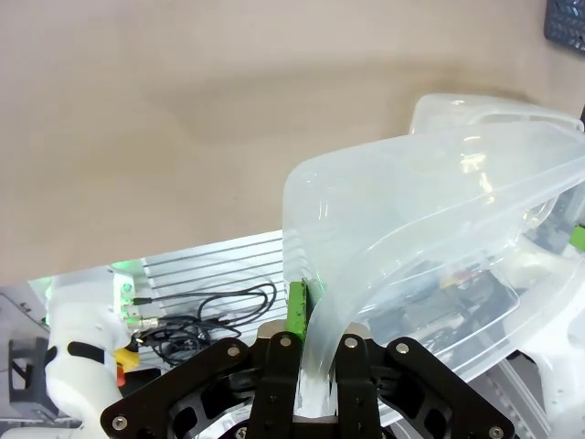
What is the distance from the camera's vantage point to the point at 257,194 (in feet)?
1.292

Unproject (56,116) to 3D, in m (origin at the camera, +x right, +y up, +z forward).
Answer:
(-0.207, 0.099, 0.238)

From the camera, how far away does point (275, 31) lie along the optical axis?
28.4 centimetres

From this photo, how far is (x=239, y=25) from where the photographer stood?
10.51 inches

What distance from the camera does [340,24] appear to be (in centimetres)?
29.0

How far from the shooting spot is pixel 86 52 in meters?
0.221

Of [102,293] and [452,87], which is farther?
[102,293]

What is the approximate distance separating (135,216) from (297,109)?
212mm

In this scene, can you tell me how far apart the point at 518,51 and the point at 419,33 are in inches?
6.89

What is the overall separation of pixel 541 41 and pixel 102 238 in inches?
25.03

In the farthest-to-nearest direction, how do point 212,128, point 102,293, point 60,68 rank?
1. point 102,293
2. point 212,128
3. point 60,68

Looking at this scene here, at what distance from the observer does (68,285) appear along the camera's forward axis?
0.460 m

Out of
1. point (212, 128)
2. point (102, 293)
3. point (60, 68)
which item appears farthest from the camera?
point (102, 293)

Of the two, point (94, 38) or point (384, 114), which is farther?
point (384, 114)

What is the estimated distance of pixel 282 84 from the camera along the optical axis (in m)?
0.322

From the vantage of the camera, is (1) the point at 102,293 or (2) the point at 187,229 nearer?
(2) the point at 187,229

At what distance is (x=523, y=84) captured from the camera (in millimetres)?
360

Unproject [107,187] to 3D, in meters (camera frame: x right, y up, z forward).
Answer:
(-0.181, 0.039, 0.304)

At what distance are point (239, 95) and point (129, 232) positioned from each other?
19.1cm

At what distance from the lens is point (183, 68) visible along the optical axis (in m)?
0.270

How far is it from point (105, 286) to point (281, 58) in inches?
17.89

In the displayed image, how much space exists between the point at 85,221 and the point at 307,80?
282mm

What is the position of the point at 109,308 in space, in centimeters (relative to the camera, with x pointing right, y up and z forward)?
(-29.6, -13.8, 49.2)
